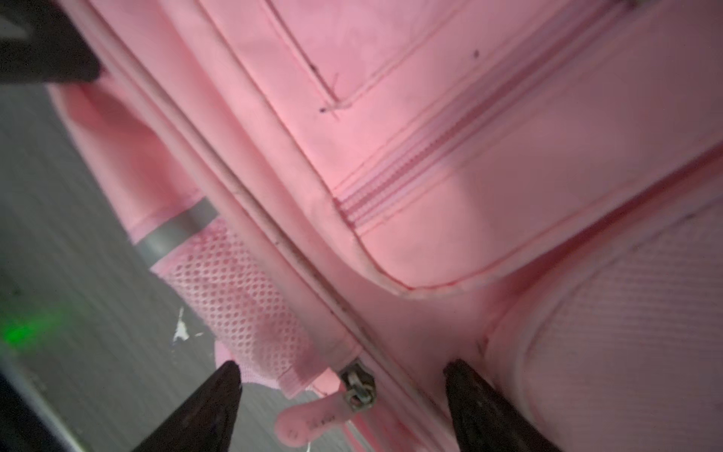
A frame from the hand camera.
From the end effector fingertips to the zip slider at (320, 411) it is 2 cm.
